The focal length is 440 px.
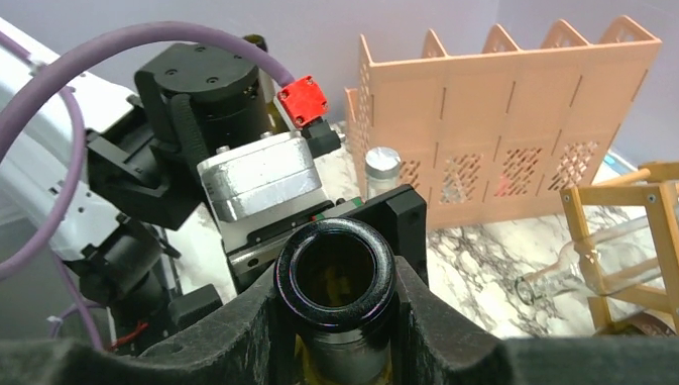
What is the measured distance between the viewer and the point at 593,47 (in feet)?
1.507

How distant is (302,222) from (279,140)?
0.062 meters

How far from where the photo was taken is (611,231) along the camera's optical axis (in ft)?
1.389

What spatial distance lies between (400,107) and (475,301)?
267mm

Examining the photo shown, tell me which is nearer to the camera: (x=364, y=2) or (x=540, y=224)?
(x=540, y=224)

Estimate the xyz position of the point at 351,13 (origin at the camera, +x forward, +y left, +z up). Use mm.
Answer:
(763, -22, 307)

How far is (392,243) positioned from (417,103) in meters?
0.281

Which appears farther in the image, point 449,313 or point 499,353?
point 449,313

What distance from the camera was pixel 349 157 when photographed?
773mm

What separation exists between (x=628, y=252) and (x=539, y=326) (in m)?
0.168

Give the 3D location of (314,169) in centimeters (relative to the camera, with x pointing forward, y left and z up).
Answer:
(18.9, 1.1, 1.0)

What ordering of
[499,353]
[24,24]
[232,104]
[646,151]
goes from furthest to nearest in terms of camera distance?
1. [646,151]
2. [24,24]
3. [232,104]
4. [499,353]

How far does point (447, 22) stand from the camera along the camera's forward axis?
2.833 feet

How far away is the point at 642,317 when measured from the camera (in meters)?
0.410

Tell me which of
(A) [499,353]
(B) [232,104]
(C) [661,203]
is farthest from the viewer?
(C) [661,203]

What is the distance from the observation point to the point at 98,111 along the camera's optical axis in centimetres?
31.7

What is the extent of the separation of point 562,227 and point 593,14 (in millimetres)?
366

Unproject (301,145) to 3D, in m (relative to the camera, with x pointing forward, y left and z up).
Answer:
(0.185, 0.016, 0.020)

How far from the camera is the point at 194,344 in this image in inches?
3.02

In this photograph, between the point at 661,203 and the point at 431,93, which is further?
the point at 431,93

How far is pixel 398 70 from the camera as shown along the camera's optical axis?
0.454 metres

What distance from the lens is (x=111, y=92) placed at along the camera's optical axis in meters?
0.328

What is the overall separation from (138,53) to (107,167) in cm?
42.2
